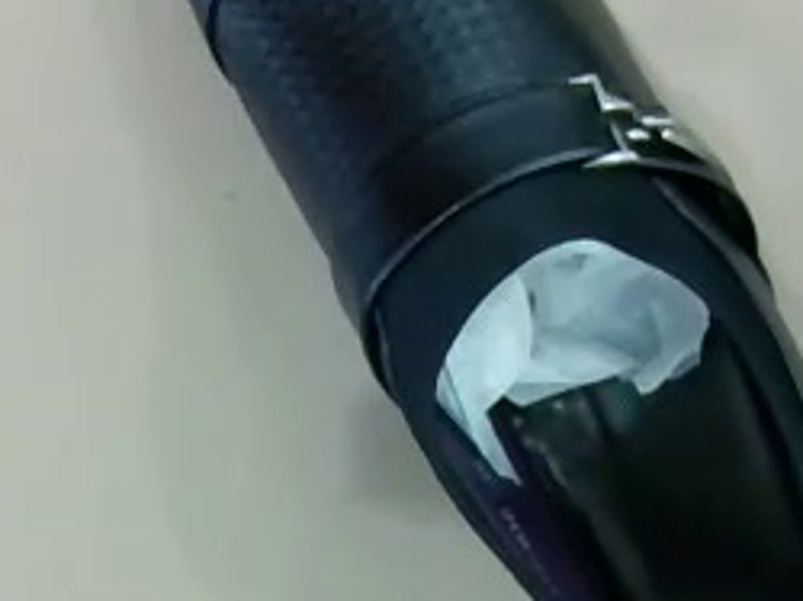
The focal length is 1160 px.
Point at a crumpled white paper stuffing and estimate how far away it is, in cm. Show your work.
Pixel: (576, 339)
Edges: (449, 415), (670, 276)
Size in the image = √((670 - 449)² + (415 - 276)²) = 261 px
Real size ≈ 5.2 cm
Distance = focal length × real size / size in the image = 1160 × 5.2 / 261 = 23.1 cm
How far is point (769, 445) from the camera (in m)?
0.221
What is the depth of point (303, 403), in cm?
31.8
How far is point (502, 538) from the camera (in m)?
0.230
